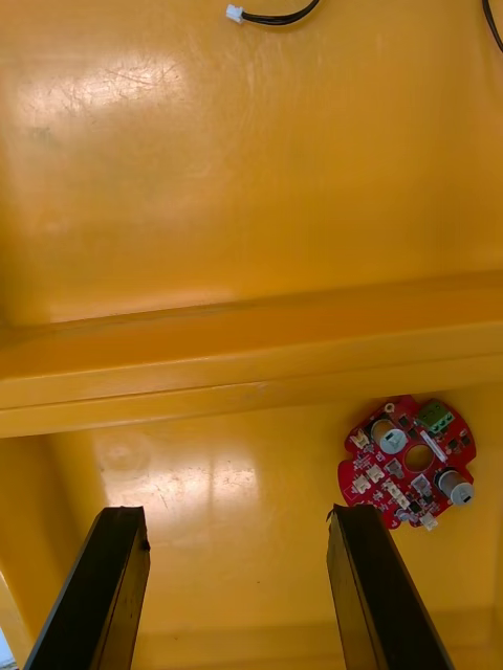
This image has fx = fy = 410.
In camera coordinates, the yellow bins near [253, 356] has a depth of 18.0 cm.
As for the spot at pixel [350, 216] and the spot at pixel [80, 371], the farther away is the spot at pixel [350, 216].
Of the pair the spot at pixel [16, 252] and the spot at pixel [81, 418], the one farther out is the spot at pixel [16, 252].
